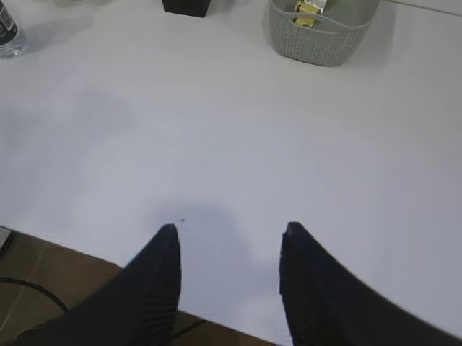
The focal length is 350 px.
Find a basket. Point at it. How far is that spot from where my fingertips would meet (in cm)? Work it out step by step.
Where the fingertips would meet: pixel (229, 234), depth: about 12.1 cm
Basket: pixel (328, 43), depth: about 50.7 cm
Forward = object depth - fingertip depth = 50.7 - 12.1 = 38.6 cm
Right of the fingertips: about 13.7 cm
Down from the fingertips: about -19.1 cm
Distance = sqrt(forward^2 + right^2 + down^2) = sqrt(38.6^2 + 13.7^2 + (-19.1)^2) = 45.2 cm
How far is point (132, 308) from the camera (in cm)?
7.1
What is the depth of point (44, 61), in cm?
56.7
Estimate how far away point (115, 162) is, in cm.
48.0
